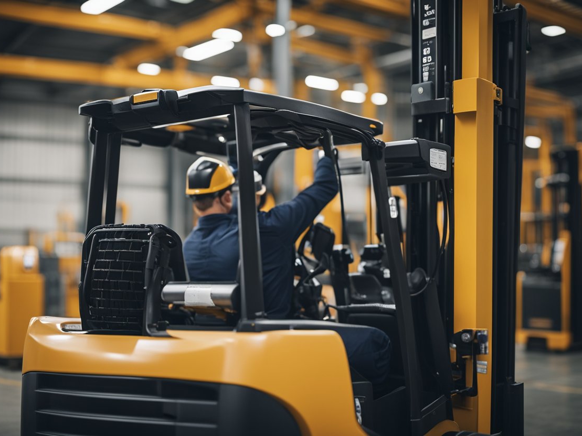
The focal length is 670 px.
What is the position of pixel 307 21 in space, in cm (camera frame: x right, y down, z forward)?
(31, -364, 1241)

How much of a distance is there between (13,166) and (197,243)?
679 inches

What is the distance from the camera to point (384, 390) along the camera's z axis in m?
3.29

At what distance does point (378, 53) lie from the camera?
18.8m

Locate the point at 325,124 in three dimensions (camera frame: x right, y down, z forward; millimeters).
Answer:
(150, -404, 2915)

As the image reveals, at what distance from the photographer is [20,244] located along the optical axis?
61.3 feet

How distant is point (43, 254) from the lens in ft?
33.5

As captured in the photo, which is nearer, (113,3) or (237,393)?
(237,393)

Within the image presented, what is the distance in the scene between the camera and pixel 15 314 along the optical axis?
890 cm

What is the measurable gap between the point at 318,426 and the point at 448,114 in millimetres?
1880

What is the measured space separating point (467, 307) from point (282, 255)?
106cm

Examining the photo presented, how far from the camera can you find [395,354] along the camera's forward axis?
3.50m

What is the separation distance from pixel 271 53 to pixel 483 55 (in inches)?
586

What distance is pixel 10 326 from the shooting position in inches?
348

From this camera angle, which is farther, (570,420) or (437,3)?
(570,420)

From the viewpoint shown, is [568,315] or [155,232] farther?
[568,315]

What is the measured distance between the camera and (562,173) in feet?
33.4

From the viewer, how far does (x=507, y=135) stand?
367cm

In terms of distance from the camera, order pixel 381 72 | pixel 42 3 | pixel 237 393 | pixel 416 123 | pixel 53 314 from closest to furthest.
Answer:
pixel 237 393 < pixel 416 123 < pixel 53 314 < pixel 42 3 < pixel 381 72

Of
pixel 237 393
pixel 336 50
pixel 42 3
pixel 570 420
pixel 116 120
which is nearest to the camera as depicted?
pixel 237 393

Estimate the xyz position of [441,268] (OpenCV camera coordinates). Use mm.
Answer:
(815, 272, 3660)

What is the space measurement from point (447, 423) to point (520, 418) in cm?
57

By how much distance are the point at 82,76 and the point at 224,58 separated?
6592 millimetres
